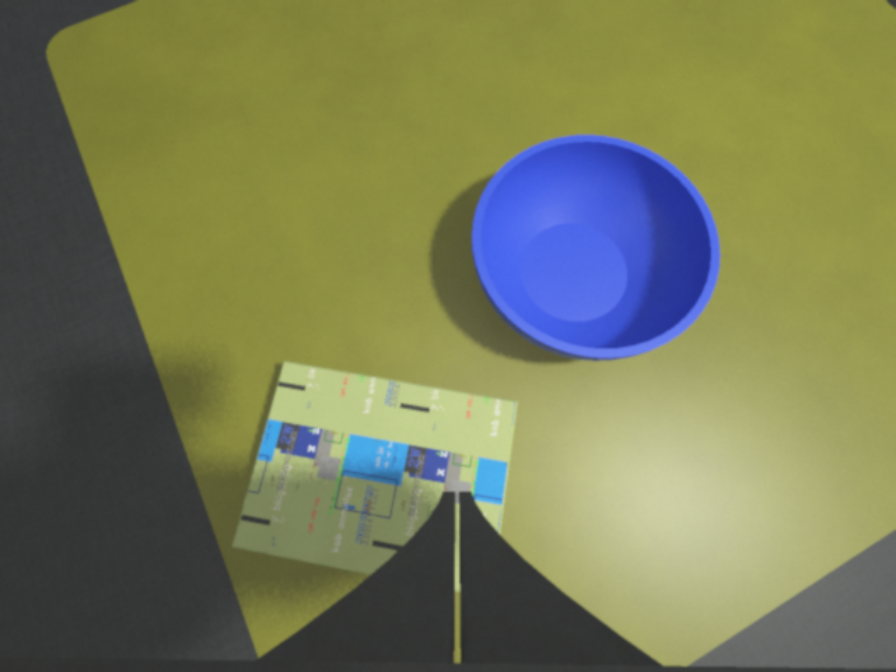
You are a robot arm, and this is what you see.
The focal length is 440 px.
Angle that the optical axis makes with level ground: 75 deg
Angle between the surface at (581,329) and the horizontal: 35 deg
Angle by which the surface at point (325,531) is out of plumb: 90 deg
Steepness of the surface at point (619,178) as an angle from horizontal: 64 deg
